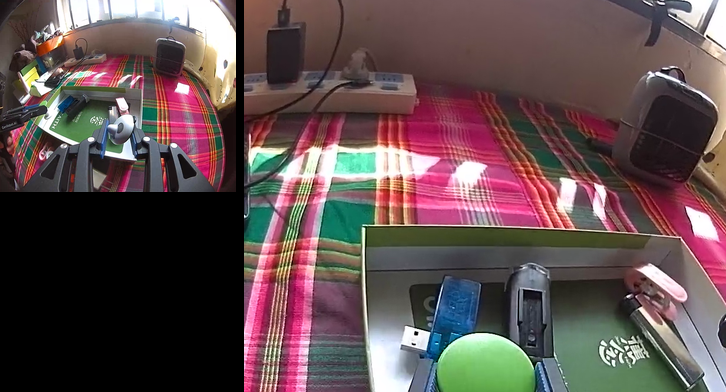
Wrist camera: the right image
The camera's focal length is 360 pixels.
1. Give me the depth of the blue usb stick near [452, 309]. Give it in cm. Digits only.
17.9
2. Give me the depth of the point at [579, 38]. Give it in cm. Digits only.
50.9
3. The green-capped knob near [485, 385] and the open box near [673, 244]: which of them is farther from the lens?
open box
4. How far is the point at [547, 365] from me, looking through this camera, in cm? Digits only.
10.6
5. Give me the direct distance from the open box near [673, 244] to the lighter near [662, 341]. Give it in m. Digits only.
0.094
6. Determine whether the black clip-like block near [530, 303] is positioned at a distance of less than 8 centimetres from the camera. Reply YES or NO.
NO.
